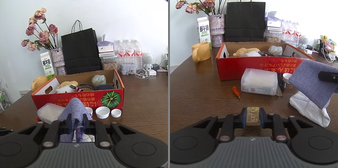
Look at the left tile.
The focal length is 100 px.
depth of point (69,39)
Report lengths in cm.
63.6cm
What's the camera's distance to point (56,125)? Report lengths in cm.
8.0cm
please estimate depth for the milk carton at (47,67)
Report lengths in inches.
27.5in
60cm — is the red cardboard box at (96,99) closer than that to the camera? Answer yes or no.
yes
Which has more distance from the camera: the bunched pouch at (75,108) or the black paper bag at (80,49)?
the black paper bag
